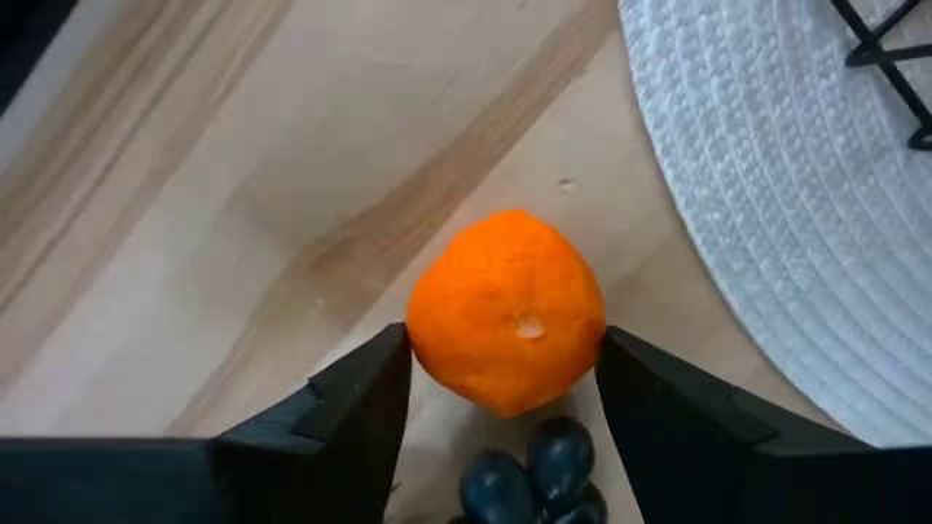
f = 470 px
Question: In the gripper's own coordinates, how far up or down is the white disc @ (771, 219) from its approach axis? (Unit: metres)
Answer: 0.027 m up

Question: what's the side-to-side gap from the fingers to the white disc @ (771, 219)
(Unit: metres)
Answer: 0.063 m to the right

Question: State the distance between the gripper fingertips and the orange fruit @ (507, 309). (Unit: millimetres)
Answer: 17 mm

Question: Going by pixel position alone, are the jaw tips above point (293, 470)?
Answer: yes

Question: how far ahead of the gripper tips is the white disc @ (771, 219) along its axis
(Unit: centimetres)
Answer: 1.5 cm

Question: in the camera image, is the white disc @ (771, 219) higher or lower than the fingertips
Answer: higher

